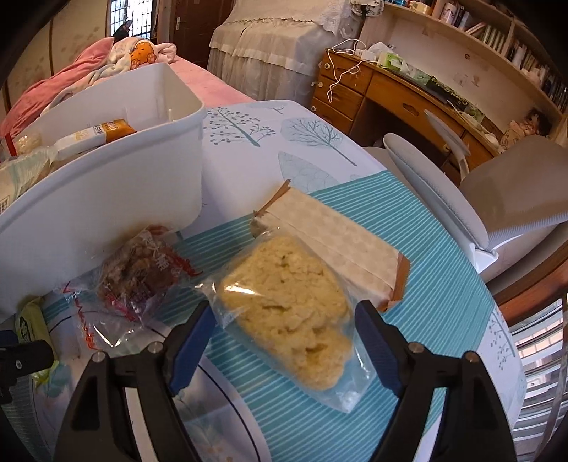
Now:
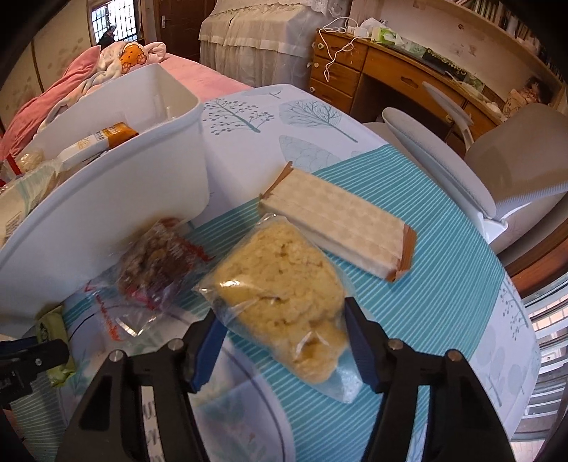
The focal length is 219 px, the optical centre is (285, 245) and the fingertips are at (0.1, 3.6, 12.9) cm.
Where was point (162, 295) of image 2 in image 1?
[143, 307]
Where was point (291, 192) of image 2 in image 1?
[287, 211]
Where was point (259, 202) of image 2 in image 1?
[253, 219]
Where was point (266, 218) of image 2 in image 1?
[266, 231]
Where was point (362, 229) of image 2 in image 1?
[357, 256]
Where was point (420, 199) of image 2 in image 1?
[415, 228]
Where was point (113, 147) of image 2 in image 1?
[110, 142]
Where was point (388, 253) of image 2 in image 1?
[381, 282]
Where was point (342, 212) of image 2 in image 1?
[336, 237]
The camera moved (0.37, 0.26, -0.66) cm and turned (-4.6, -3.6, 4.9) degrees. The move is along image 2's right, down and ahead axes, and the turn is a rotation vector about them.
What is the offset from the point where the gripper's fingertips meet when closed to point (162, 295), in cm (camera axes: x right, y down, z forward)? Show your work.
In image 1: (143, 307)
Lens distortion: too large to triangulate
Depth by eye: about 11.6 cm
Right of the camera: about -7.5 cm
Down from the camera: about 3.1 cm
From the fingertips = (right, down, depth) - fingertips = (-7.5, 3.1, 11.6) - (0.1, 3.6, 12.9) = (-7.6, -0.5, -1.3) cm
Between the fingers? no
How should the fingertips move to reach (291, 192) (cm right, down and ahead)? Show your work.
In image 1: (287, 211)
Lens distortion: small
With the camera's turn undone = (287, 211) rotated by (4.6, 3.6, -4.9) degrees = (297, 192)
Parallax in x = 297 - 291 = 6 px, too small to triangulate
Depth by eye: about 16.7 cm
Right of the camera = (x - centre x) * depth / focal length = (291 - 285) * 16.7 / 219 = 0.5 cm
Down from the camera = (y - centre y) * depth / focal length = (192 - 245) * 16.7 / 219 = -4.0 cm
From the fingertips = (right, down, depth) - fingertips = (0.5, -4.0, 16.7) - (0.1, 3.6, 12.9) = (0.4, -7.6, 3.8) cm
Between the fingers? no
